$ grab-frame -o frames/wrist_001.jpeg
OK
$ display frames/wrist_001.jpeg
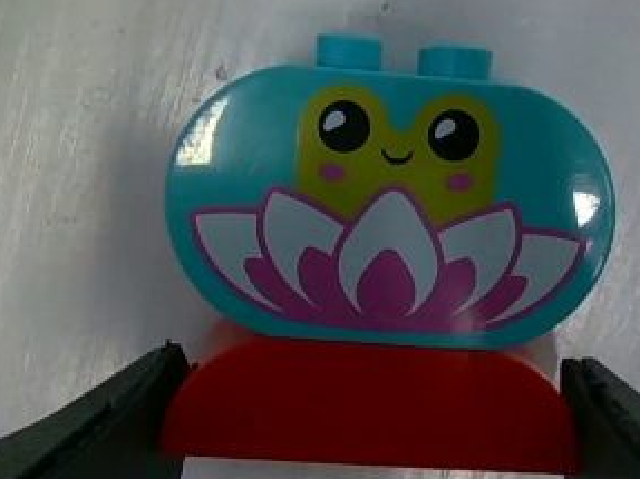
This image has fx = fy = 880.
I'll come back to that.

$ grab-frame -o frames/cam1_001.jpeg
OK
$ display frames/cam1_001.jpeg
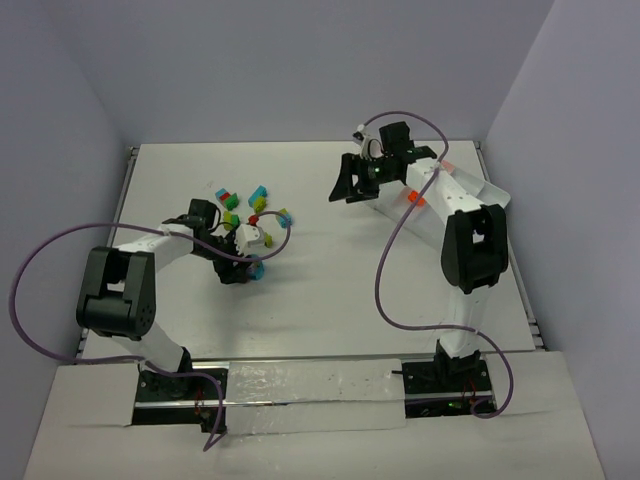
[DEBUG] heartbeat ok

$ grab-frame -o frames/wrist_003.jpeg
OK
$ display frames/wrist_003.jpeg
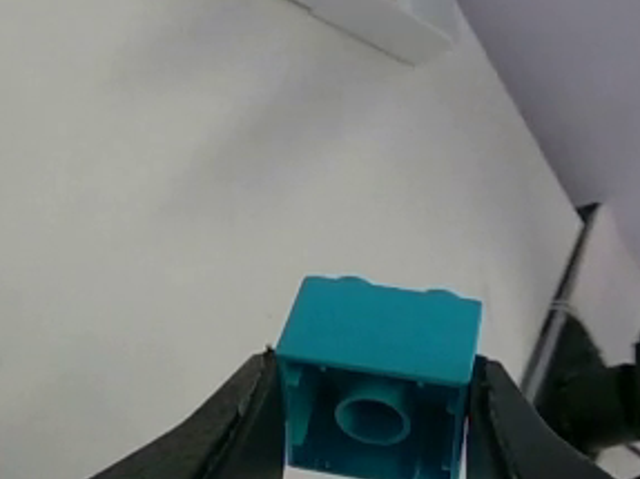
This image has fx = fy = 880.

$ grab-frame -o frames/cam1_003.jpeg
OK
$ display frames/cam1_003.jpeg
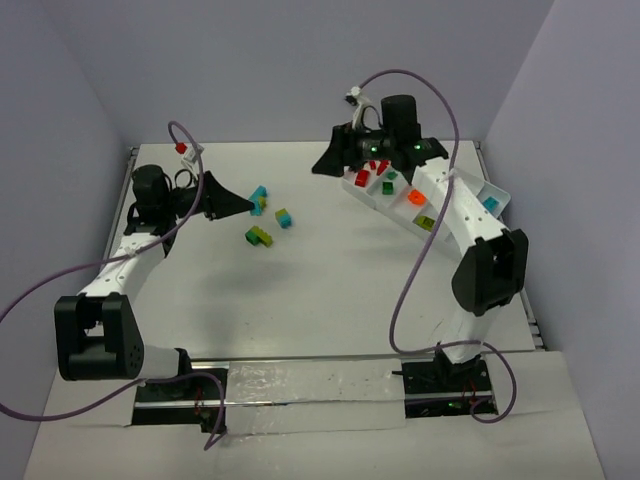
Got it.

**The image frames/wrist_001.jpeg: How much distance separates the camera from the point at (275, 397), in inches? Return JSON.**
{"estimate_in": 5.0}

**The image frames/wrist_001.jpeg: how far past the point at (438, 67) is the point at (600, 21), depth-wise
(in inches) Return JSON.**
{"estimate_in": 0.8}

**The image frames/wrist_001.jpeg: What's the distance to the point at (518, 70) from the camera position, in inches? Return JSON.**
{"estimate_in": 5.8}

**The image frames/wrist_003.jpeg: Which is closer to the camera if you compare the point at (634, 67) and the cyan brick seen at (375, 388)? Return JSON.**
{"estimate": "cyan brick seen at (375, 388)"}

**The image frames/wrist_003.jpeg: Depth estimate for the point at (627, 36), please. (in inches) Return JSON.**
{"estimate_in": 31.3}

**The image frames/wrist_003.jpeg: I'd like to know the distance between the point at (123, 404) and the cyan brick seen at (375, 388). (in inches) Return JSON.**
{"estimate_in": 11.0}

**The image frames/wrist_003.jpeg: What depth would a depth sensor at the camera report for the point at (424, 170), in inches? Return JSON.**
{"estimate_in": 26.0}

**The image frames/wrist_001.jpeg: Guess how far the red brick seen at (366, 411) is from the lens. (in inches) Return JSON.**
{"estimate_in": 4.9}

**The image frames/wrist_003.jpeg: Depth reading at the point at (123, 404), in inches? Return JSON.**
{"estimate_in": 15.7}

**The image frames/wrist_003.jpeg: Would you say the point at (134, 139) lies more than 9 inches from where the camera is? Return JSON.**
{"estimate": true}

